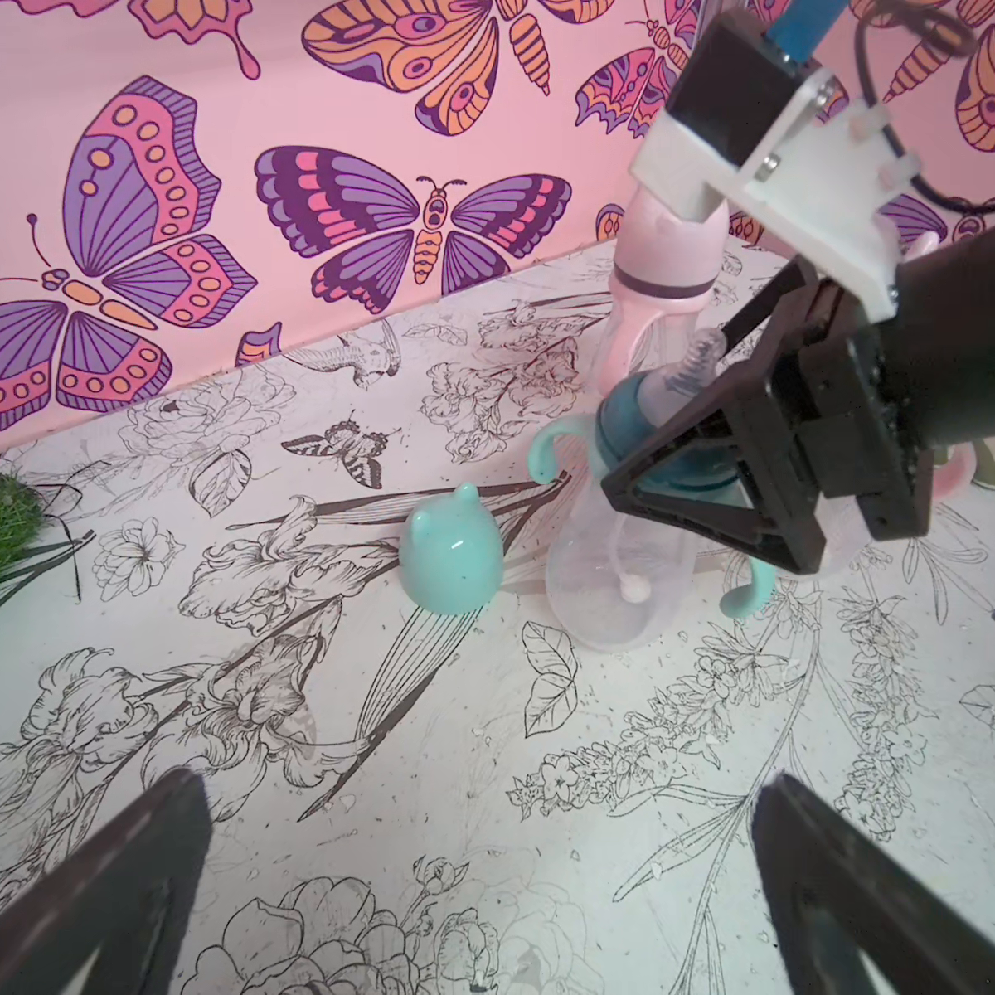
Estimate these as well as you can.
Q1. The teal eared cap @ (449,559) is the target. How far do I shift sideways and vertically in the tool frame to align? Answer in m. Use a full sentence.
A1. It's 0.02 metres to the left and 0.09 metres down in the gripper's frame.

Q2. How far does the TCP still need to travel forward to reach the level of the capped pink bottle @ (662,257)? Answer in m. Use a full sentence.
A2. Ignoring sideways offset, the capped pink bottle @ (662,257) is ahead of the fingertips along the gripper's axis by 0.30 metres.

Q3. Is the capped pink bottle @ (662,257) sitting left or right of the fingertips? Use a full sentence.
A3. Relative to my fingers, the capped pink bottle @ (662,257) is on my right.

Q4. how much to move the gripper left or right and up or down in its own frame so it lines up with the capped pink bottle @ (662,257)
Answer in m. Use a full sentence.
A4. Move the gripper 0.11 metres to the right and 0.05 metres up.

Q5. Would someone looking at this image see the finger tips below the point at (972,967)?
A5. No.

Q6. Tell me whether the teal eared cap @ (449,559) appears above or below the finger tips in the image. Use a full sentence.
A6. The teal eared cap @ (449,559) appears above the finger tips in the image.

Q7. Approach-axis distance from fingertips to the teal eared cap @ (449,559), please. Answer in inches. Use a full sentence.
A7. Along the tool axis, the teal eared cap @ (449,559) sits beyond the tool tip by 8 inches.

